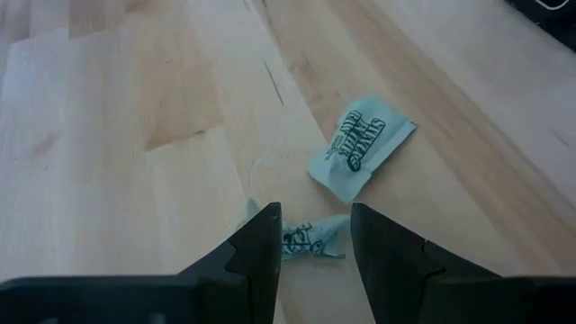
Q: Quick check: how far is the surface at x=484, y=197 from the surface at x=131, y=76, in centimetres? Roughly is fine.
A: 20 cm
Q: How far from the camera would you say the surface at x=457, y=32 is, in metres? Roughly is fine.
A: 0.17 m
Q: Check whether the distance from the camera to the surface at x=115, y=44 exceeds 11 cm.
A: yes
